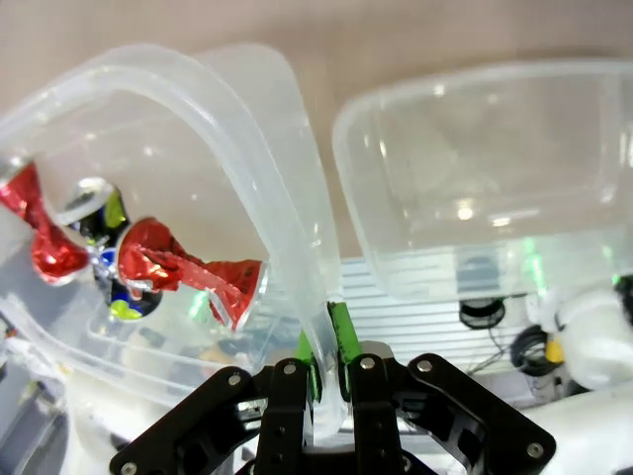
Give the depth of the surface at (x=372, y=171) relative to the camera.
~39.7 centimetres
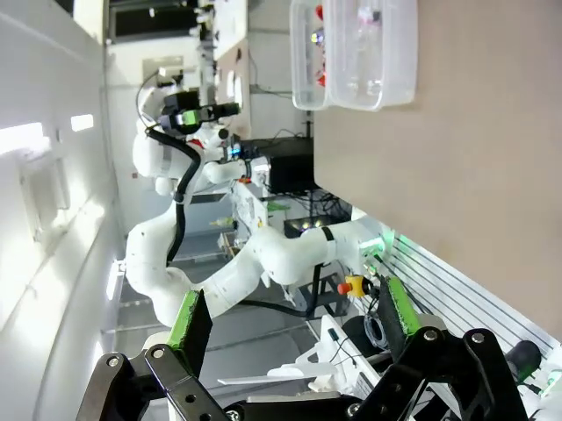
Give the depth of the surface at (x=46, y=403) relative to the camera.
~165.0 centimetres
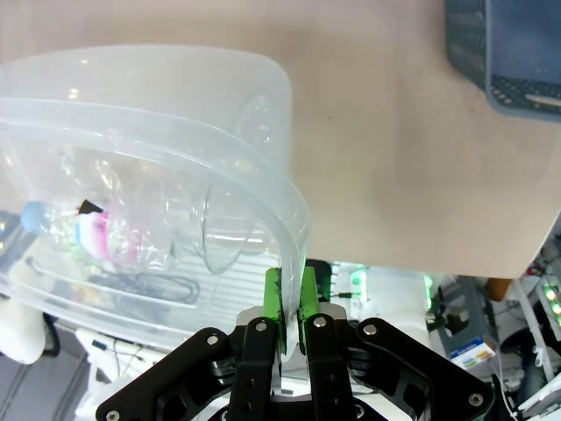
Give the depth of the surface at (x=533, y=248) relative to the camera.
~41.0 centimetres
